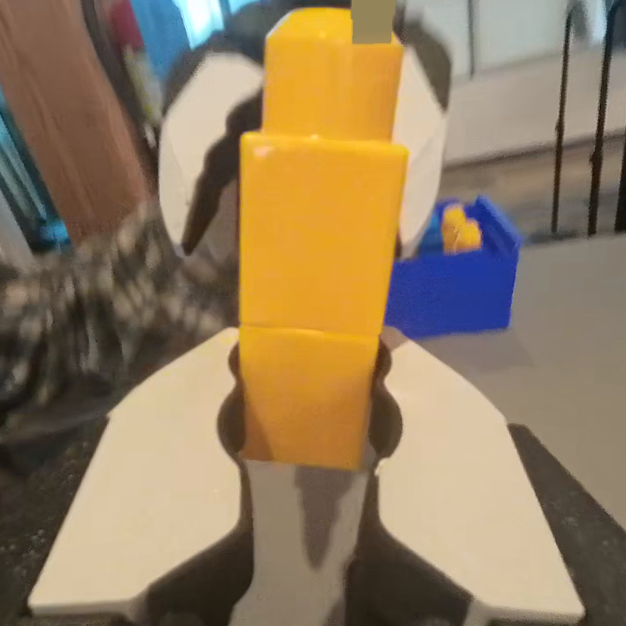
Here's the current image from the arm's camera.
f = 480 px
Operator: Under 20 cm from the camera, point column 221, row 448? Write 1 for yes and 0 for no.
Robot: 1
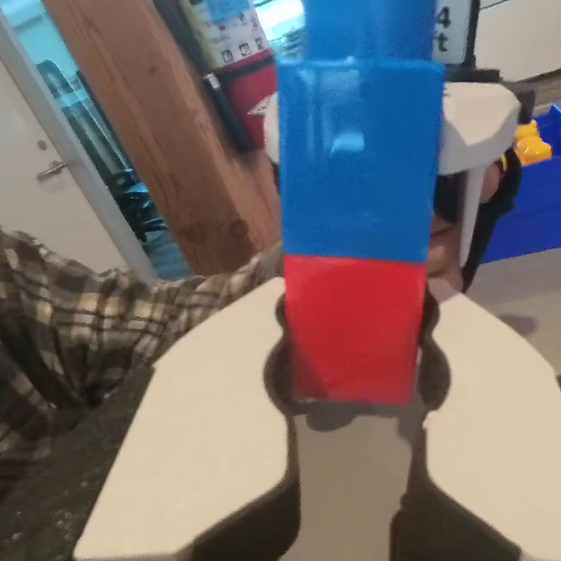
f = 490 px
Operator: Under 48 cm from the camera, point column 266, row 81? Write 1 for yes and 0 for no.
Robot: 0
